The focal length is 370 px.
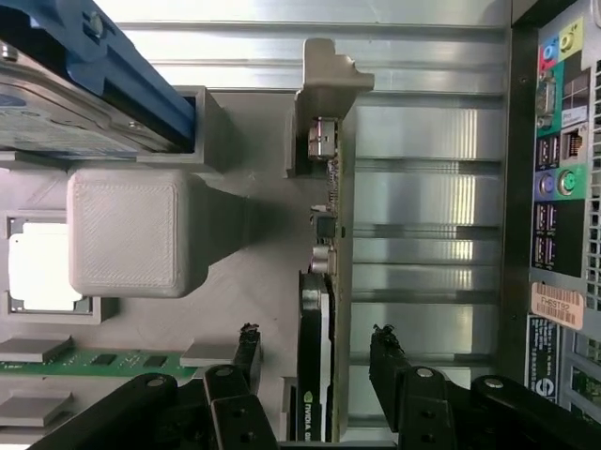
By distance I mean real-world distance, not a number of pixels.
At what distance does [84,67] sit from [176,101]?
0.065 m

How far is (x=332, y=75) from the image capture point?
0.097m

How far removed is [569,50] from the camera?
17.9cm

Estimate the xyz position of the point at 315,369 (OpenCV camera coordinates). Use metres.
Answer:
(0.006, 0.055, 0.145)

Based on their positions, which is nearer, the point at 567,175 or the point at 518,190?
the point at 567,175

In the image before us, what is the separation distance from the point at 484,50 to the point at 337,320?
0.186 metres

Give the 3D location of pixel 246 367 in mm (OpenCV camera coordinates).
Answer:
(-16, 42, 114)

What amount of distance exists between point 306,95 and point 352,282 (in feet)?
0.467

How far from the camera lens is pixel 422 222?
22.3cm

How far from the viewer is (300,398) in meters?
0.148

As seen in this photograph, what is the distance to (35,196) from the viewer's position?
217 mm

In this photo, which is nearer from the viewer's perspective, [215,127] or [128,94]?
[128,94]

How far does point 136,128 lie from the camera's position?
0.452 feet

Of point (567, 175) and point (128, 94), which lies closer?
point (128, 94)

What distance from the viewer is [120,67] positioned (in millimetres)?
109

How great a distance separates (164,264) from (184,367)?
14.5cm

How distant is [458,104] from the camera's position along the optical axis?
22.0 cm

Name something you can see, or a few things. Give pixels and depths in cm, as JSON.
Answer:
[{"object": "gpu", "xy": [318, 376], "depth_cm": 14.5}]
